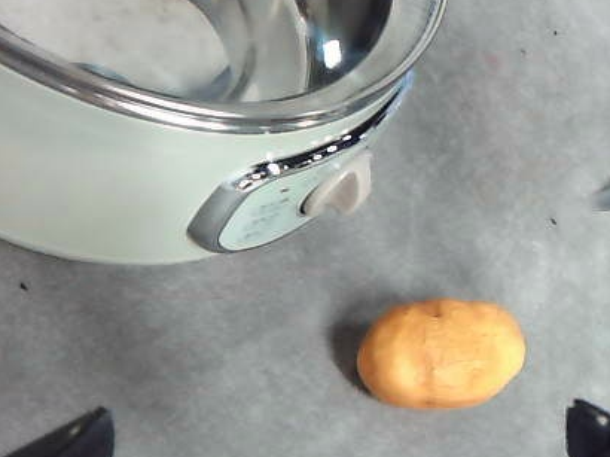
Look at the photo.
Along the approach vector, what's the offset from the TCP to the potato located at column 442, row 355?
1: 11.7 centimetres 2: 20.0 centimetres
2
For the potato located at column 442, row 355, what's the left/right correction for the gripper?
1: left by 5.2 centimetres 2: right by 5.2 centimetres
2
